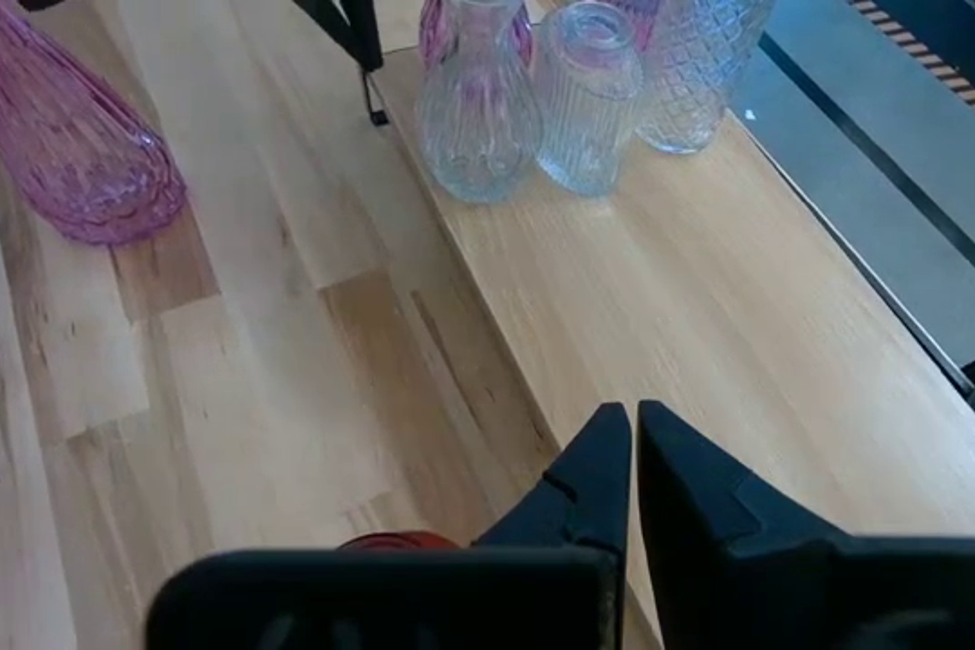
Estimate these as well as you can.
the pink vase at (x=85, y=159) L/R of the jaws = left
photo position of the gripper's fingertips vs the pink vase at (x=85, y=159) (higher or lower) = lower
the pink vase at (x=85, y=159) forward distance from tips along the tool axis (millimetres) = 195
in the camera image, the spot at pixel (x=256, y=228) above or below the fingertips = above
